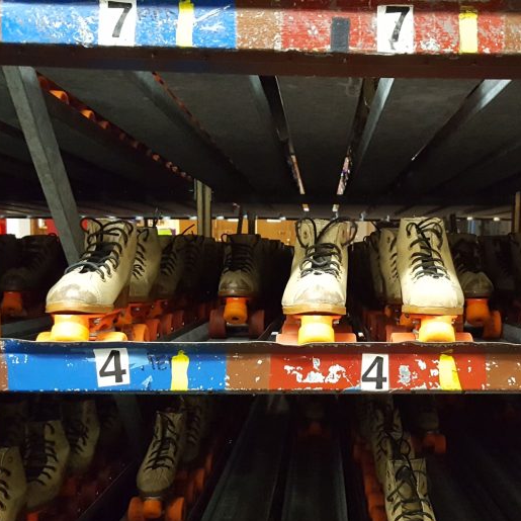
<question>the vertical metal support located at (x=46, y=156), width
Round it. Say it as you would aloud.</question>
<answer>Two inches.</answer>
